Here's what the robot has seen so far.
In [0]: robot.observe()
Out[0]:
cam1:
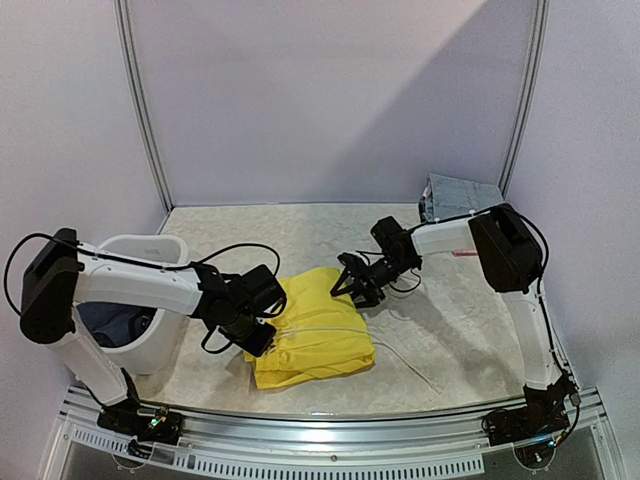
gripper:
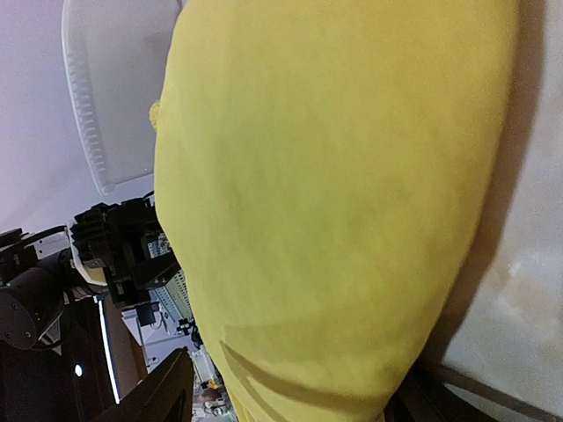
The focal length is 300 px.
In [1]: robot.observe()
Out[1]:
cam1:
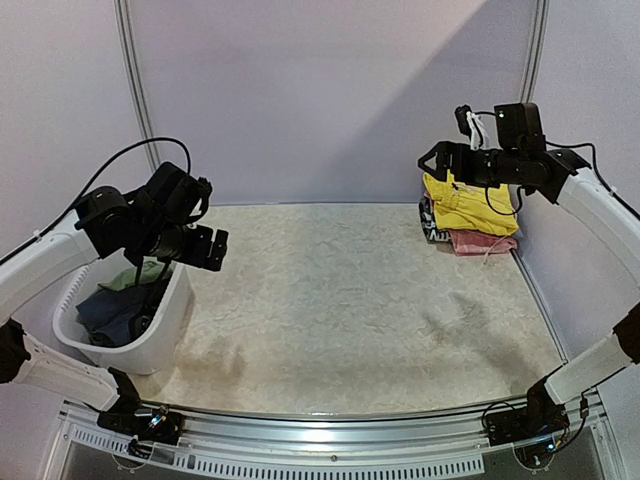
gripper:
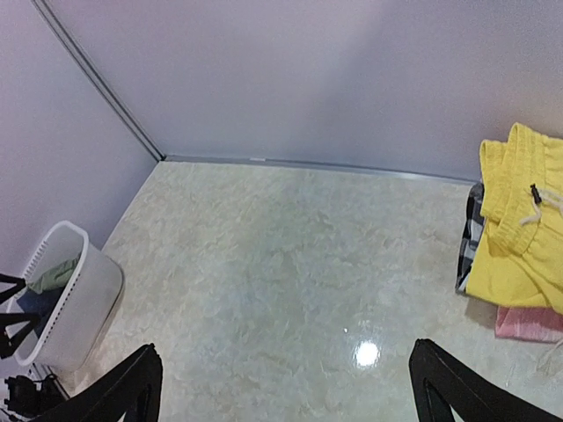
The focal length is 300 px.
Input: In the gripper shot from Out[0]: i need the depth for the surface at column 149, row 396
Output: The z-distance from the camera to the surface at column 149, row 396 is 61 millimeters.
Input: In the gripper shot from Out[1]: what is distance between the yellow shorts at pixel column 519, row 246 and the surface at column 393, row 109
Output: distance from the yellow shorts at pixel column 519, row 246 to the surface at column 393, row 109 is roughly 288 millimeters
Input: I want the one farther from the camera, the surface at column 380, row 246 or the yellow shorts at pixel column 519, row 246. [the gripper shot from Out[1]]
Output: Of the two, the surface at column 380, row 246 and the yellow shorts at pixel column 519, row 246, the farther is the surface at column 380, row 246.
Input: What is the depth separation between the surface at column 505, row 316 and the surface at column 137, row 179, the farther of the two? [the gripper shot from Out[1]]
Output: The front-to-back separation from the surface at column 505, row 316 back to the surface at column 137, row 179 is 577 millimeters.
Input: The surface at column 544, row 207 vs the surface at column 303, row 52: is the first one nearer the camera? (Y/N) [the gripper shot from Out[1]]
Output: Y
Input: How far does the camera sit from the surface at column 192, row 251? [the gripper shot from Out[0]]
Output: Along the camera's viewing axis, the surface at column 192, row 251 is 114 millimeters out.
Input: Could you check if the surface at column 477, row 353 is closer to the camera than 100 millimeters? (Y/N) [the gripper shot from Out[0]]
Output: Y
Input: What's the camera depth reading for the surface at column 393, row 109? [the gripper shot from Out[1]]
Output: The z-distance from the camera to the surface at column 393, row 109 is 449 millimeters.
